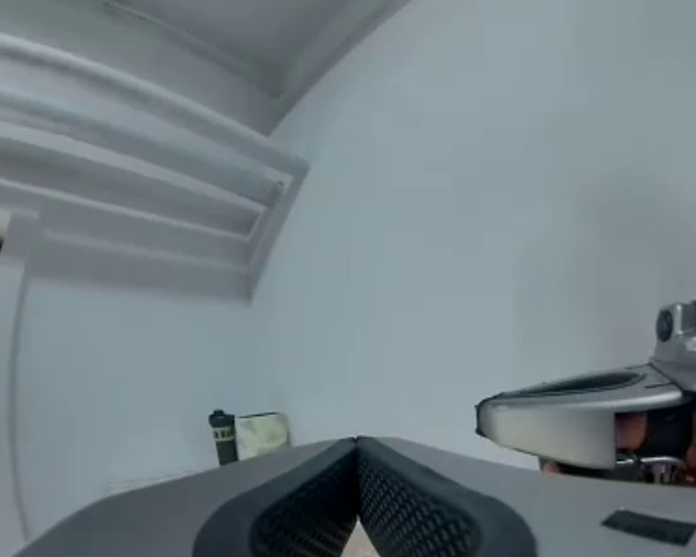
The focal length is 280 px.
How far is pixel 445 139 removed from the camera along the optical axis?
0.710 meters

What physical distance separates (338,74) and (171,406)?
1.605 metres

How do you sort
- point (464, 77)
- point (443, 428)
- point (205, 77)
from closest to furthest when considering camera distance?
point (443, 428)
point (464, 77)
point (205, 77)

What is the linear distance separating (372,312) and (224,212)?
1.031 m

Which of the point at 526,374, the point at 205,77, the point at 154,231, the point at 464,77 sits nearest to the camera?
the point at 526,374

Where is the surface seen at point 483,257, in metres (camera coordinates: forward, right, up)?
(0.591, 0.300, 0.048)

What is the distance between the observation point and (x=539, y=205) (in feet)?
1.688

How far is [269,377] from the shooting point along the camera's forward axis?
113.7 cm

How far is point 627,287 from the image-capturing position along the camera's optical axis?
0.378 m

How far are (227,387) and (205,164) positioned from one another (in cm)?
95.4

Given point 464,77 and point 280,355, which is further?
point 280,355

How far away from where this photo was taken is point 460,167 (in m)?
0.664

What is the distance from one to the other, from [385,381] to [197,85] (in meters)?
1.916

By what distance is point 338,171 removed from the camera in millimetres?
1025

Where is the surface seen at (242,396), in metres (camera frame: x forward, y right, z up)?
(1.175, -0.476, -0.527)

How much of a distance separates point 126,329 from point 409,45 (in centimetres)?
152.2

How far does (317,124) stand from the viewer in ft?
3.926

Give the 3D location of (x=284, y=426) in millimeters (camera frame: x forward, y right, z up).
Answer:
(950, -238, -541)

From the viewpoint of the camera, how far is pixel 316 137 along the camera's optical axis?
1.190 m

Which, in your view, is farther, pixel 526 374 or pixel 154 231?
pixel 154 231

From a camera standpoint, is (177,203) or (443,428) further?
(177,203)

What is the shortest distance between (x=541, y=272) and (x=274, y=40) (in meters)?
2.201

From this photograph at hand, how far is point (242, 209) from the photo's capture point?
4.634 ft
